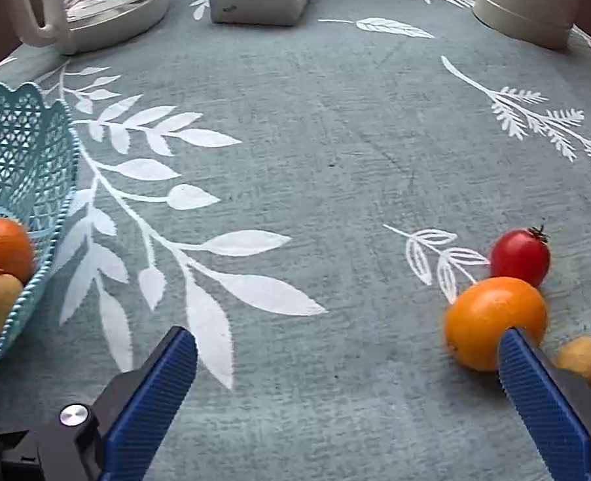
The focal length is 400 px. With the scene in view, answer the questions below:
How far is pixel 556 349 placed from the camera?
151mm

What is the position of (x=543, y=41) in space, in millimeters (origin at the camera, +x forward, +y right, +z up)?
(346, 272, 222)

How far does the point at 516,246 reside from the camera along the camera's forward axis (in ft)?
0.529

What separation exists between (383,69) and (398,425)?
255 mm

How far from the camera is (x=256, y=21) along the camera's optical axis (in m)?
0.351

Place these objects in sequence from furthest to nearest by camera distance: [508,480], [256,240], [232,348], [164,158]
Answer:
[164,158] > [256,240] > [232,348] > [508,480]

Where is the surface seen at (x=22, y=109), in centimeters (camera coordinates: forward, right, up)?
(20.3, -17.7, 7.9)

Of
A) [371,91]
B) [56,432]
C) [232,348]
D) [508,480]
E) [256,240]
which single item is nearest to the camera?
[56,432]

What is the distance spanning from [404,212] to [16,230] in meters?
0.200

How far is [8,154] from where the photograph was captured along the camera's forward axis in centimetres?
21.2

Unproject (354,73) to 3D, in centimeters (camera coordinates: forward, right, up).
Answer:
(28.6, 4.3, 12.7)

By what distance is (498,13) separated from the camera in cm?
35.7

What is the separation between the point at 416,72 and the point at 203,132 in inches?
6.73

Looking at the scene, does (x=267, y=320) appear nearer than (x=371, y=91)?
Yes

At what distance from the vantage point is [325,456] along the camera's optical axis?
0.430 feet

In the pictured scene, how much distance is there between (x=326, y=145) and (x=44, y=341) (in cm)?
19.1

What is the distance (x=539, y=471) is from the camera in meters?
0.116

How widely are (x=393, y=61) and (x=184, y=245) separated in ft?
0.730

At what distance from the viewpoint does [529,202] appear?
0.676 feet

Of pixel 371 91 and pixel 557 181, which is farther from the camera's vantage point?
pixel 371 91

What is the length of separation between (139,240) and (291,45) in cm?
21.6

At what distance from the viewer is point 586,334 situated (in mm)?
153

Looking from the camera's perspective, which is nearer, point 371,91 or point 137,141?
point 137,141
